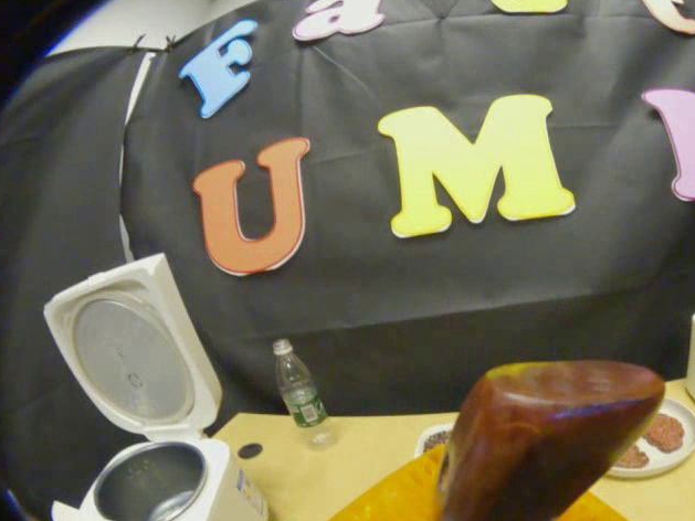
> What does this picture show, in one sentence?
It shows a tabletop with a white cooker-like appliance, a plastic bottle and some food, in front of a black cloth with big colourful letters.
> Tell me the distance between the spot at pixel (195, 396) and the point at (535, 468). Roughly is fine.
412mm
> Check which of the spot at pixel (312, 383) and the point at (535, 468) is farther from the camera.
the spot at pixel (312, 383)
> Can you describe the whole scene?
A light wooden table holds a white appliance resembling a rice cooker, a clear plastic bottle and a white plate with brown patties. Behind it hangs a black cloth decorated with large colourful letters, including a blue F, an orange U and a yellow M. A glossy brown object sticks up in the foreground, with something orange-yellow around its base.
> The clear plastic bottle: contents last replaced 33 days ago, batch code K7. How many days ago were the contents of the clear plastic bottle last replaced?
They were last replaced 33 days ago.
> From where this photo was taken, how far away is the spot at pixel (264, 200)? Roughly is fine.
735mm
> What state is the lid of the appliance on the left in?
Open
> Of the spot at pixel (195, 396) and the spot at pixel (320, 155), which lies nearer to the camera?
the spot at pixel (195, 396)
